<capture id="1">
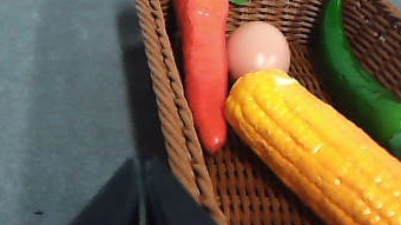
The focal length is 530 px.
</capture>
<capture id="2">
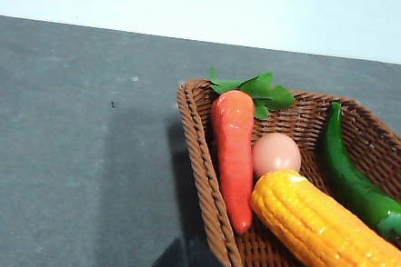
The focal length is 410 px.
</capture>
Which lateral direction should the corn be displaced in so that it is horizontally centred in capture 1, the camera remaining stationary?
Left.

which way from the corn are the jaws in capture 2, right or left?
Left.

